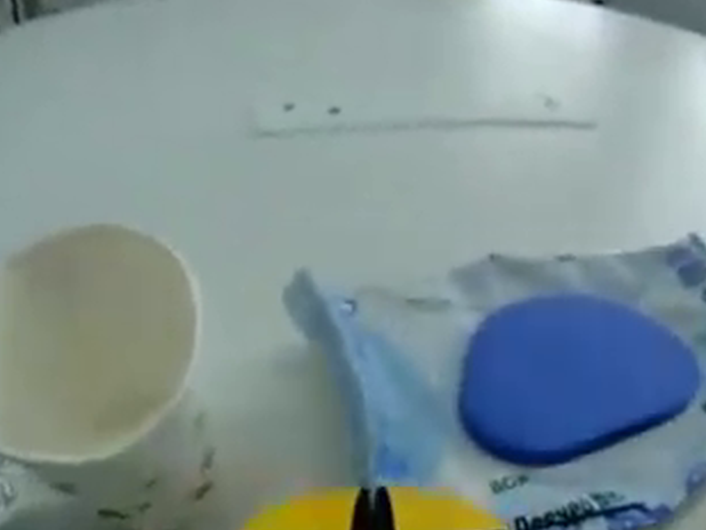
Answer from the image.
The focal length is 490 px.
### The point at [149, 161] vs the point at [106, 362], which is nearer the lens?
The point at [106, 362]

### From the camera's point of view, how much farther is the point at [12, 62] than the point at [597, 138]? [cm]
13.0 centimeters

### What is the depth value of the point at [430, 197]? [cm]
27.6 centimeters

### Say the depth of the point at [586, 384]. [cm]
16.5 centimeters

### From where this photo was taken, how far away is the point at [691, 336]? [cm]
18.4 centimeters

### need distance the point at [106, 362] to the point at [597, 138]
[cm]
38.4 centimeters

